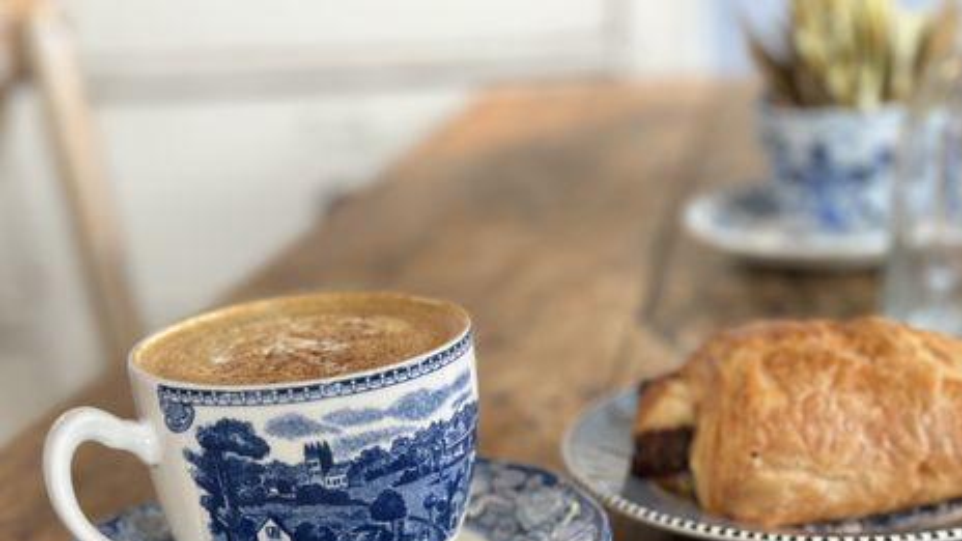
Which is the far one, the blue and white bowl located at (832, 162) or the croissant located at (828, 421)? Answer in a sentence.

That's the blue and white bowl.

How far does the cup rim located at (297, 382) extend at its longest? Answer in a sentence.

My estimate is 0.089 meters.

Taking depth into account, what's the distance between the blue and white teacup located at (297, 490) and the cup rim located at (297, 382)? Answer in a sentence.

My estimate is 0.028 meters.

